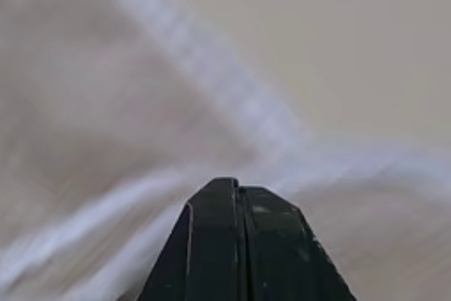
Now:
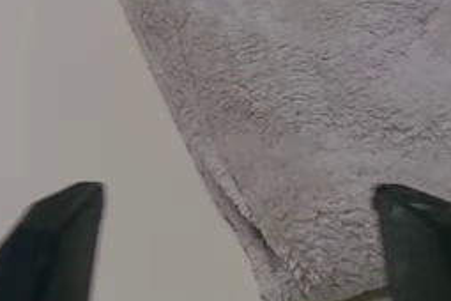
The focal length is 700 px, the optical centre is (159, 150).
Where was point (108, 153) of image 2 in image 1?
out of view
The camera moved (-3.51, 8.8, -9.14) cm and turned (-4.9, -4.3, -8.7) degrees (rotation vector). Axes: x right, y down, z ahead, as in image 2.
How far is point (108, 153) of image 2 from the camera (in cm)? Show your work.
Match in image 1: out of view, so can't triangulate
Depth by eye ≈ 22.2 cm
